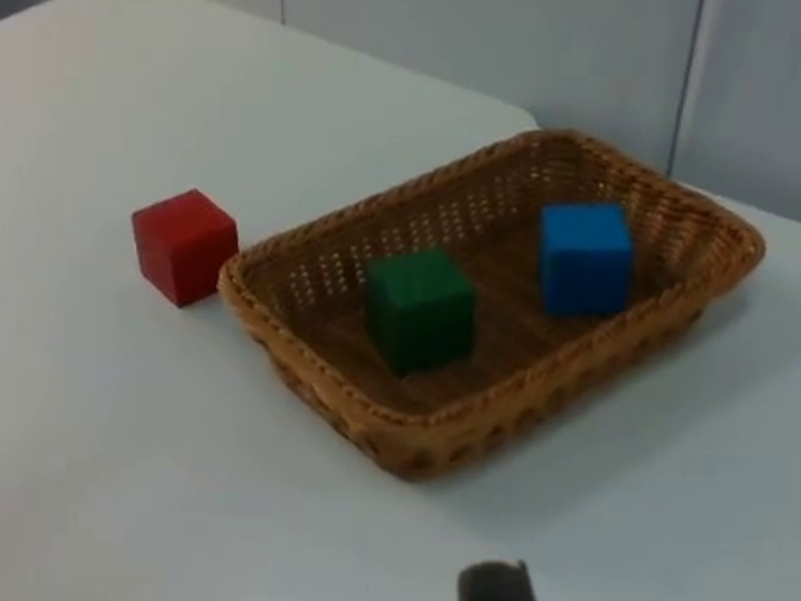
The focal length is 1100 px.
Prompt: Estimate the physical length of the basket located at [469, 427] from the picture. Measure in m.
Response: 0.281

Prompt: If you stretched a string from the basket located at [469, 427] straight to the green cube located at [418, 307], how long would it be? Measure in m.
Response: 0.098

